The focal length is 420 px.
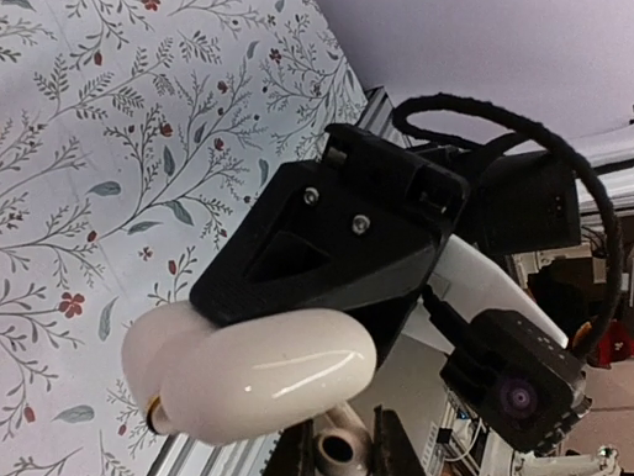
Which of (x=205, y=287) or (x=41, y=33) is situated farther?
(x=41, y=33)

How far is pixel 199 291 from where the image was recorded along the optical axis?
100mm

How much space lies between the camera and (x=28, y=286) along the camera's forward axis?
220mm

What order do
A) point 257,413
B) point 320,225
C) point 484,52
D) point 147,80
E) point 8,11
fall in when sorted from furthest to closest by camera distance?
point 484,52
point 147,80
point 8,11
point 320,225
point 257,413

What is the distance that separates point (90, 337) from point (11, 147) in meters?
0.133

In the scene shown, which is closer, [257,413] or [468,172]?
[257,413]

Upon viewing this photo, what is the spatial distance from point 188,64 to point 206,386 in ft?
1.089

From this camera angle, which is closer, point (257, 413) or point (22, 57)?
point (257, 413)

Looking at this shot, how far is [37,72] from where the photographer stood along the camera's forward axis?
22.7 cm

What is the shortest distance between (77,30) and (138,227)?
0.510ft

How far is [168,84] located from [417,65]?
1.339ft

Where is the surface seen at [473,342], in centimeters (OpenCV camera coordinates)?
(5.5, 3.8, 14.0)

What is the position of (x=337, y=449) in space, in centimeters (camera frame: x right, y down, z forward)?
(0.4, 4.2, 7.7)

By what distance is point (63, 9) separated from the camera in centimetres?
23.8

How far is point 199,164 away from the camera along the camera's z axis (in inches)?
13.42

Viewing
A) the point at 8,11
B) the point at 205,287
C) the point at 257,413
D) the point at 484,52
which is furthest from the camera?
the point at 484,52

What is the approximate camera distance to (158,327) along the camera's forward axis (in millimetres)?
92

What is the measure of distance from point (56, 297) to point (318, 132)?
1.132ft

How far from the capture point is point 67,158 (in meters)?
0.247

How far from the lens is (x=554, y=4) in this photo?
430 mm

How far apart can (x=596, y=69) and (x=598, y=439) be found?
3525mm

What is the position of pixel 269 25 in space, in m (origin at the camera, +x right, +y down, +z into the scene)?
(-0.055, -0.236, 0.426)

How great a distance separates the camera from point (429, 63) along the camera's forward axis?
57.6 cm
